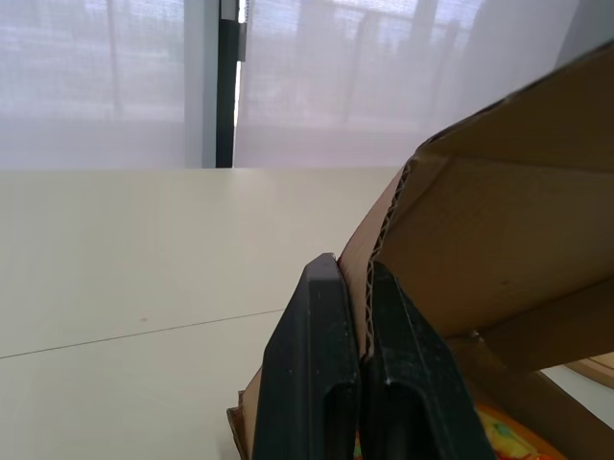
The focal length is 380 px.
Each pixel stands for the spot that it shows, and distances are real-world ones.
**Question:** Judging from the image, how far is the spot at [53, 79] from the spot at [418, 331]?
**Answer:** Around 30.0 inches.

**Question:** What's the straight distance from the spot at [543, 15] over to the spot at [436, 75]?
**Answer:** ~11.5 inches

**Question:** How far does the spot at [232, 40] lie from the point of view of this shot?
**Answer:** About 26.6 inches from the camera.

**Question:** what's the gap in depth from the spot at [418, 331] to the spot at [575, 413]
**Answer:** 6.7 inches behind.

